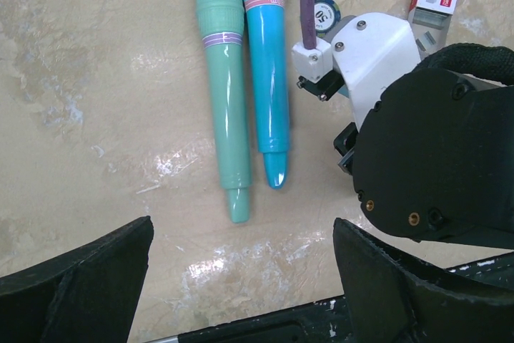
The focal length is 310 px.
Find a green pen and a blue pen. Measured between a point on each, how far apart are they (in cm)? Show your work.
Green pen: at (224, 35), depth ≈ 27.0 cm
Blue pen: at (274, 109), depth ≈ 28.3 cm
Gap across the image ≈ 7.7 cm
Depth gap = 28.3 − 27.0 = 1.3 cm
Distance = √(gap across the image² + depth gap²) = √(7.7² + 1.3²) = 7.8 cm
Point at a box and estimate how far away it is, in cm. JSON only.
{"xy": [434, 20], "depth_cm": 30.3}
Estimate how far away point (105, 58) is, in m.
0.309
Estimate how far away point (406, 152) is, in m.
0.128
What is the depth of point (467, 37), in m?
0.308
